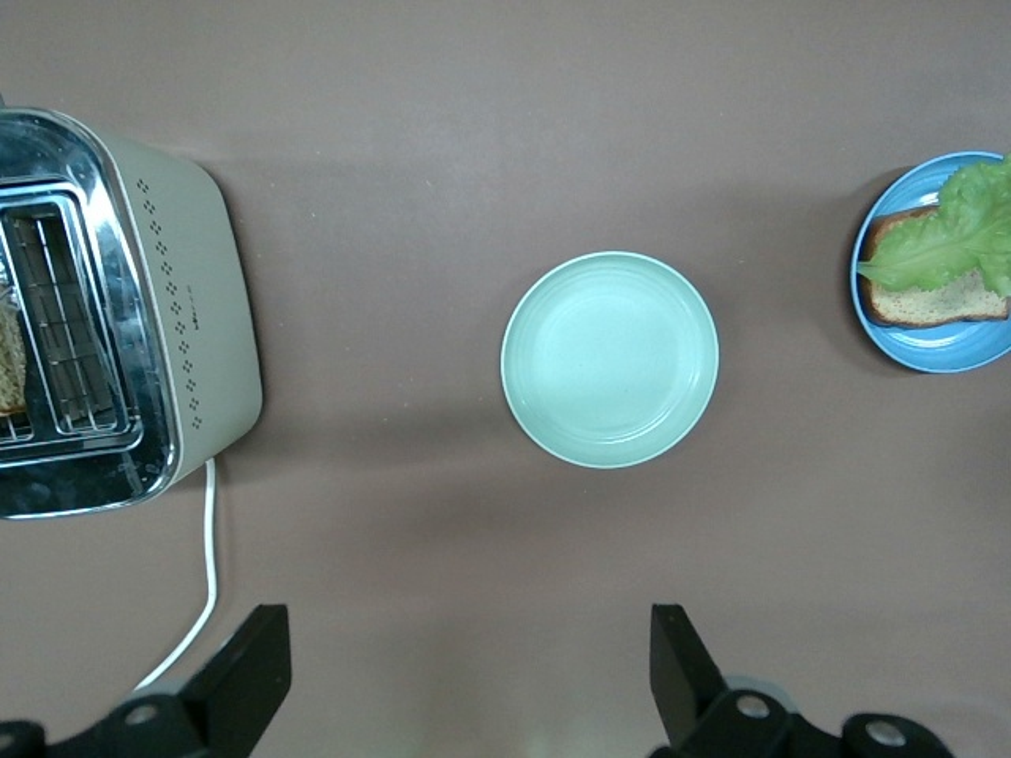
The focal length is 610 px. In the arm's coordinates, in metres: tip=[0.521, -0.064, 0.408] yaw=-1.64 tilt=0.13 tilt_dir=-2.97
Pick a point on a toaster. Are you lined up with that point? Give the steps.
Toaster: pixel (135, 367)
Spot straight below the gripper: (484, 356)
Gap right in the image ≈ -0.216 m
Gap up in the image ≈ 0.031 m
Image right, in the arm's axes = (cos(yaw), sin(yaw)) = (cos(-1.64), sin(-1.64)) = (-0.069, -0.998)
Image up, in the arm's axes = (-sin(yaw), cos(yaw)) = (0.998, -0.069)
Move = gap right × image right + gap up × image up = -0.216 × (-0.069, -0.998) + 0.031 × (0.998, -0.069) = (0.046, 0.213) m
Goal = tip + move = (0.521, -0.064) + (0.046, 0.213) = (0.567, 0.149) m
Length of the move = √(0.046² + 0.213²) = 0.218 m
Lined up (within 0.02 m)? 0.218 ≥ 0.02, so no
